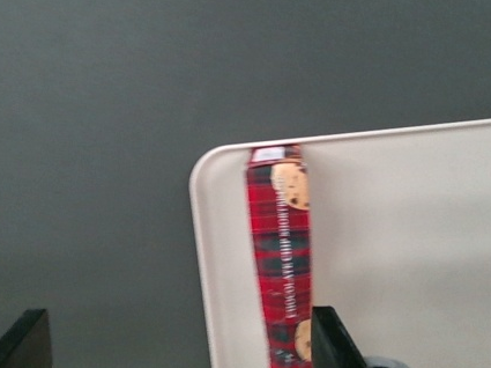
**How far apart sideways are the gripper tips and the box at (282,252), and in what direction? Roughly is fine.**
Right 54 mm.

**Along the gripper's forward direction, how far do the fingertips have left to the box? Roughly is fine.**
Approximately 94 mm.

